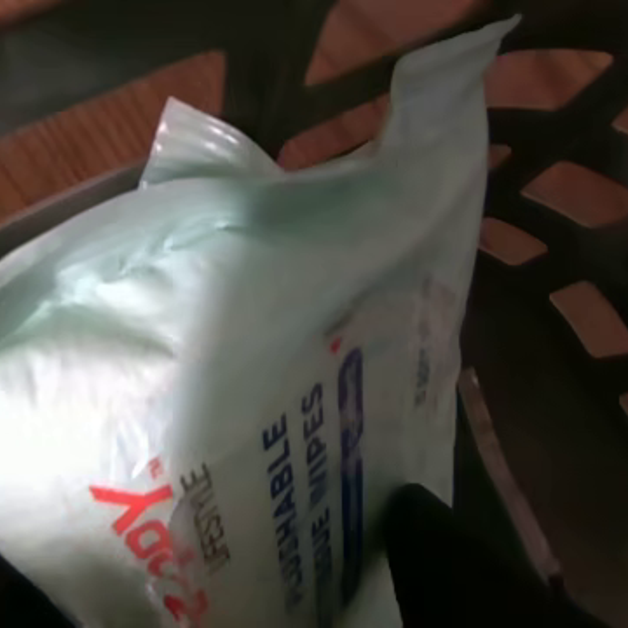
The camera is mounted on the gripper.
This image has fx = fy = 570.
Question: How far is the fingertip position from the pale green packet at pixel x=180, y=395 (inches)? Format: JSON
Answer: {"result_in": 1.5}

